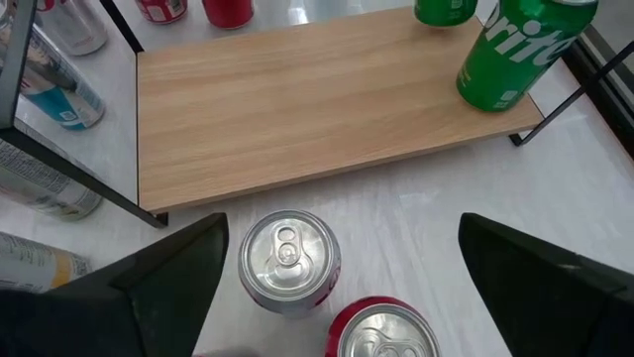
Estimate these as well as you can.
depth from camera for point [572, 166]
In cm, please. about 35.1 cm
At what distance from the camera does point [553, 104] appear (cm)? about 38.9 cm
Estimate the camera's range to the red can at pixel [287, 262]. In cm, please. about 18.6 cm
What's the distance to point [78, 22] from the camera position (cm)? about 38.0 cm
